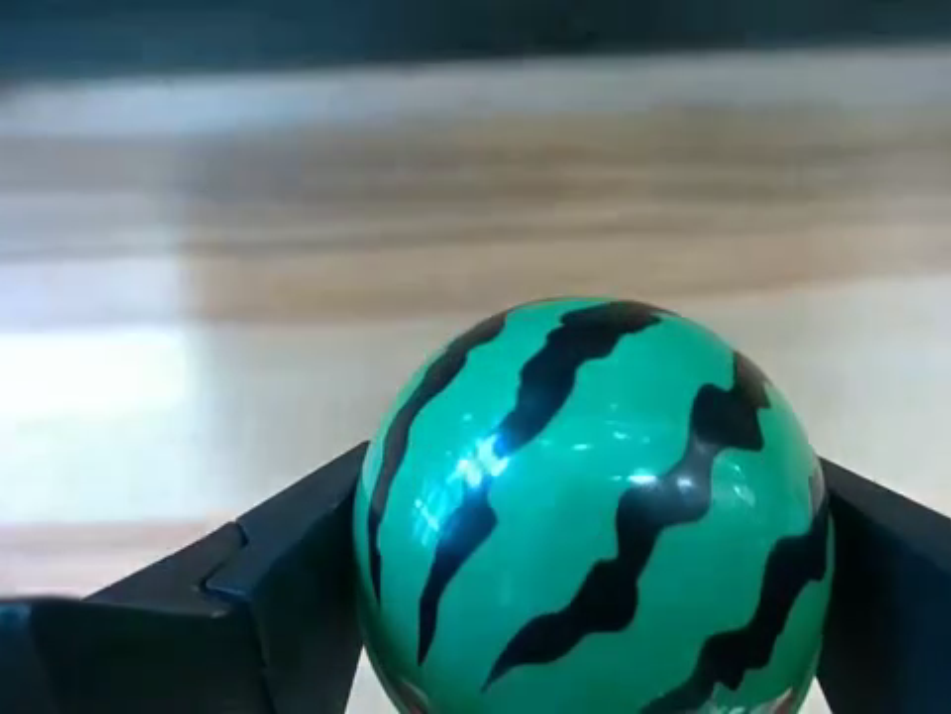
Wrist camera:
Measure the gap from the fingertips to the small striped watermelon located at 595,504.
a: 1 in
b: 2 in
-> b
